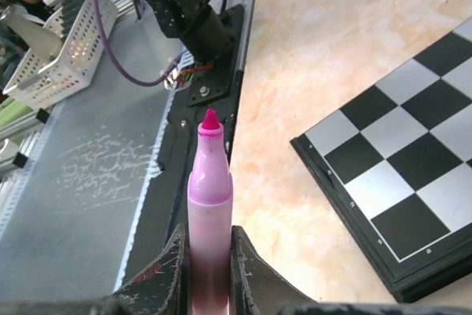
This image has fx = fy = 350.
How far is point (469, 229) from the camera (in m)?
0.208
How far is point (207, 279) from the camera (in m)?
0.121
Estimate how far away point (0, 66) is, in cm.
300.6
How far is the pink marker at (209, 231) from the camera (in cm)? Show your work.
Real span ≈ 1.3 cm
Edge pixels: (188, 230), (229, 232)
Span in pixels = √((229 − 188)² + (232 − 230)²) = 41 px
Depth = focal length × real span / span in pixels = 350 × 1.3 / 41 = 11.1 cm
